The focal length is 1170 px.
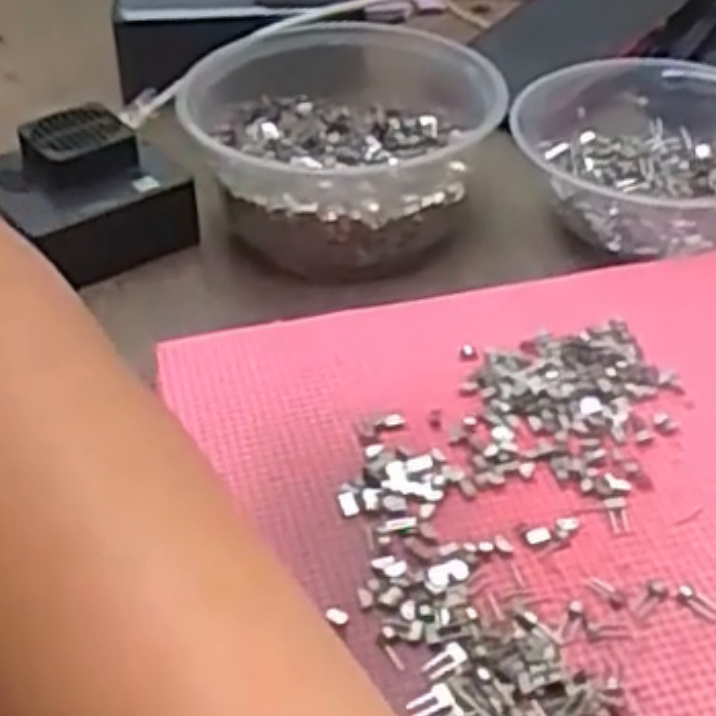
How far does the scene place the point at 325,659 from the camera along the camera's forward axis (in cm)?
22.2

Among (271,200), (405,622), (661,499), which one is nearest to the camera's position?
(405,622)

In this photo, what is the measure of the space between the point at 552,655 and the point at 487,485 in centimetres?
6.6

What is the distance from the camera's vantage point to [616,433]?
0.395 m

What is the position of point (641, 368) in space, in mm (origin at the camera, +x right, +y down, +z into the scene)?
(100, 3, 415)

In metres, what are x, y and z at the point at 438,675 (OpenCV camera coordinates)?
(0.022, 0.086, 0.323)

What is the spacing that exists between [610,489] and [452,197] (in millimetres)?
160

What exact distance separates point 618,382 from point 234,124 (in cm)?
22.3

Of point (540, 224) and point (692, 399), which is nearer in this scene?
point (692, 399)

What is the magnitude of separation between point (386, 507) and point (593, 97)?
319mm

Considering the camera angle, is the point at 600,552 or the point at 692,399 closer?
the point at 600,552

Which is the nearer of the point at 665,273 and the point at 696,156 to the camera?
the point at 665,273

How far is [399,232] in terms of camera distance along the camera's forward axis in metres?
0.473

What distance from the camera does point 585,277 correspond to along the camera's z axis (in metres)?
0.471

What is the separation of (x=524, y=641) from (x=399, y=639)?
1.36 inches

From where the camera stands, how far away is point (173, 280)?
0.498 meters

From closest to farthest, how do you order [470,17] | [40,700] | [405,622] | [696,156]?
[40,700]
[405,622]
[696,156]
[470,17]

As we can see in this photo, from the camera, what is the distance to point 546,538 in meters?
0.360

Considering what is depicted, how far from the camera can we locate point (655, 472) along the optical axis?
38.4 cm

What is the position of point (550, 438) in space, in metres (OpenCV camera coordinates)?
(0.064, 0.026, 0.393)

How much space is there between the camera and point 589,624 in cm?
33.7

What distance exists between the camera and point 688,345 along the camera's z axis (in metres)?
0.433

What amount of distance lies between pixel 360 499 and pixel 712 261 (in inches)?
7.99
